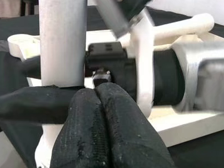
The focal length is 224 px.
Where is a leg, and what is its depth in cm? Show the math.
Position in the image: (64, 10)
Opposite edges: (39, 12), (86, 12)
Size in the image = 86 - 39 = 47 px
Physical size ~ 3.5 cm
Distance from the camera = focal length * physical size / size in the image = 224 * 3.5 / 47 = 16.7 cm
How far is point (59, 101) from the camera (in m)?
0.154
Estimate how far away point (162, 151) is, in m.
0.061
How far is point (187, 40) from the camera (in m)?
0.506
